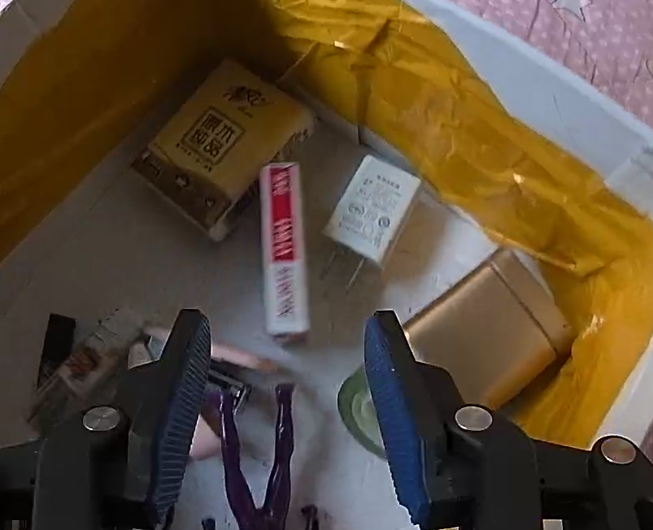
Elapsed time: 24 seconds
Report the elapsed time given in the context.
24 seconds
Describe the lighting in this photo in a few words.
Dim and uneven, with shadows
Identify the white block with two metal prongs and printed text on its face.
It is a power adapter plug.
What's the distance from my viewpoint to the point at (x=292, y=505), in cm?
20
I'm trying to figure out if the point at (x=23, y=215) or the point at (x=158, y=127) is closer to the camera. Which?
point at (x=23, y=215)
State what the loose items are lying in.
An open box with a pale bottom
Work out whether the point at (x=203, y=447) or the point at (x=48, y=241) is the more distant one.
point at (x=48, y=241)
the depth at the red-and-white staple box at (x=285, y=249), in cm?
19
